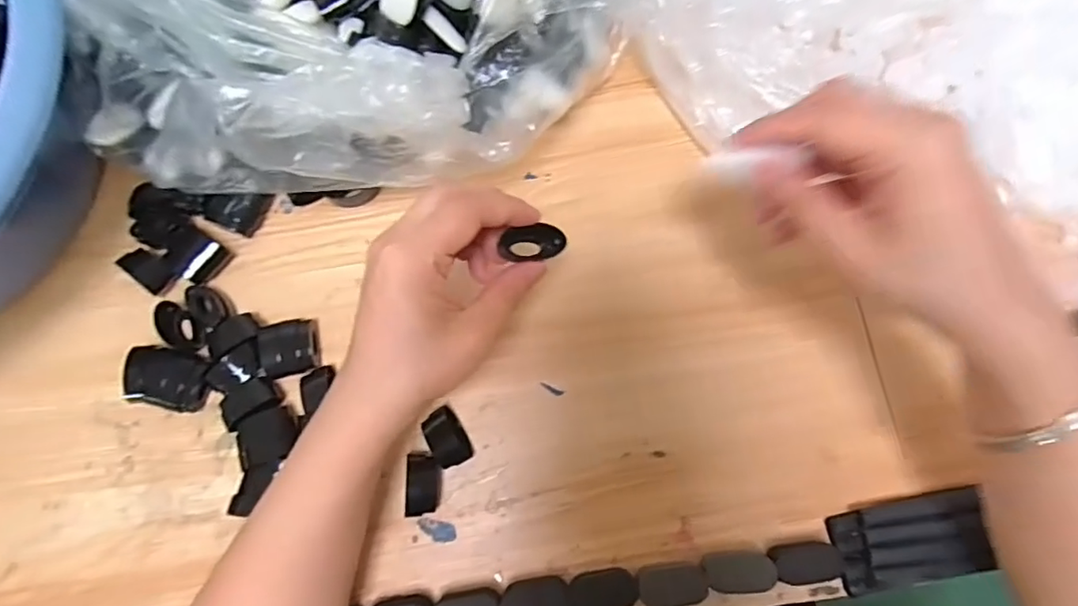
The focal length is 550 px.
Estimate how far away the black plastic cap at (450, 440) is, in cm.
32.6
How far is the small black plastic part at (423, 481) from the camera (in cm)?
31.8
